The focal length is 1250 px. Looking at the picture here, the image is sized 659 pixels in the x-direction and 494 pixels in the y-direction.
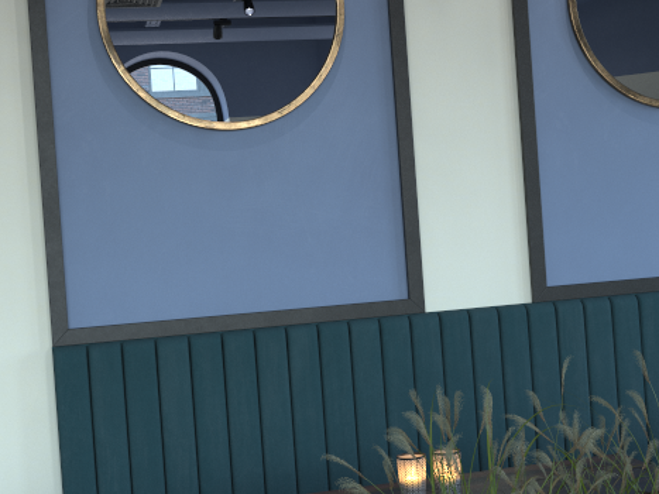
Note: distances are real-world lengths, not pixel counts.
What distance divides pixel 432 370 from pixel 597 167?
3.30 feet

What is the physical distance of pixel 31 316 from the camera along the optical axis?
4259mm

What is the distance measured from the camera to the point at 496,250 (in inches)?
181

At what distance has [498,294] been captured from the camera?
460 cm

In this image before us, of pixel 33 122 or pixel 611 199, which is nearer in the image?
pixel 33 122

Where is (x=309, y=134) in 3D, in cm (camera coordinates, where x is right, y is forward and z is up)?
(-7, 445, 40)

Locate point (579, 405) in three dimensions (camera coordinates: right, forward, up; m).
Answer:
(0.92, 4.58, -0.59)

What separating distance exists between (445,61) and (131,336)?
4.88ft

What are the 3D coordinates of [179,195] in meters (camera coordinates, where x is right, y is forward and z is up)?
(-0.51, 4.36, 0.18)

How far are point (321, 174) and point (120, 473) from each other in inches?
48.4

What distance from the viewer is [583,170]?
4664mm

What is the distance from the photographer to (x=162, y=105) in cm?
432

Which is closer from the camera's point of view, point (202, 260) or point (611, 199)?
point (202, 260)

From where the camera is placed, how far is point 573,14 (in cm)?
462

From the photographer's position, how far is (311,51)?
4434 millimetres

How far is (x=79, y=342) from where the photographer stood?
4267mm

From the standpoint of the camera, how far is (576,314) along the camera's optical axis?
4579mm

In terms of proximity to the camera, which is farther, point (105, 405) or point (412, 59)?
point (412, 59)

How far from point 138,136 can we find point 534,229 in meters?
1.47

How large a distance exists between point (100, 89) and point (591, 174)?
182cm

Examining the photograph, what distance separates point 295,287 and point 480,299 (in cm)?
69
